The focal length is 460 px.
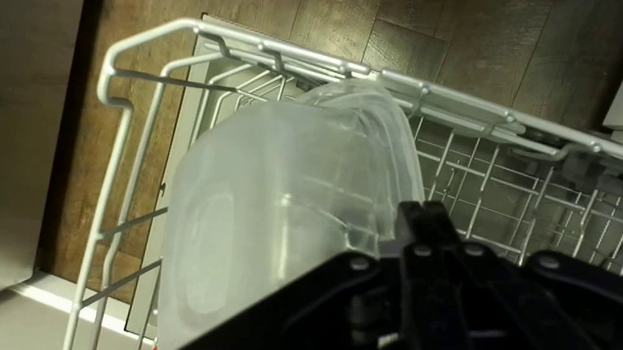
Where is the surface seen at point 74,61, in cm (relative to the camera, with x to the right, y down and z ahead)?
(-49.1, -23.5, 99.6)

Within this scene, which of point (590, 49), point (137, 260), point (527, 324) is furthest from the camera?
point (137, 260)

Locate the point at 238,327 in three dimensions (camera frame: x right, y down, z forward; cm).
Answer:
(-1.5, 3.2, 9.6)

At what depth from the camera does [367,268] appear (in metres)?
0.12

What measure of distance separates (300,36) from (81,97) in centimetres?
48.4

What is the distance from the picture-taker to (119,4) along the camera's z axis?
0.97 meters

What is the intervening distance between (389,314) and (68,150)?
3.476 feet

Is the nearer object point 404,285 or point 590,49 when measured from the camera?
point 404,285

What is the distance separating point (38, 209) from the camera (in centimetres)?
97.5

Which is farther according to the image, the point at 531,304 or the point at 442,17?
the point at 442,17

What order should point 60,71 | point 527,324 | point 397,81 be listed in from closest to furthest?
point 527,324, point 397,81, point 60,71

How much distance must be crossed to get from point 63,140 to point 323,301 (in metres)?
1.07

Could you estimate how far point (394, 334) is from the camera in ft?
0.41

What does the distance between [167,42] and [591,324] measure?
976 millimetres

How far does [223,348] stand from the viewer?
0.295 feet

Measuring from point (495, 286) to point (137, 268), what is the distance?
1.04 m

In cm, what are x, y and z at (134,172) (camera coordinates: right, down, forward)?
(-11.6, -0.1, 30.8)

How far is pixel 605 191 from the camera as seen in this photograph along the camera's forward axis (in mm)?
222

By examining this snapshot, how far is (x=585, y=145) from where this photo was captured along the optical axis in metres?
0.20

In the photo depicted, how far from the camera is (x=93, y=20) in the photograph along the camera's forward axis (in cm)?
97.9

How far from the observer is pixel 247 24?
3.035ft

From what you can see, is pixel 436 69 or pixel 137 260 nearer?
pixel 436 69

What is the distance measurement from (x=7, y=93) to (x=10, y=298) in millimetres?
430
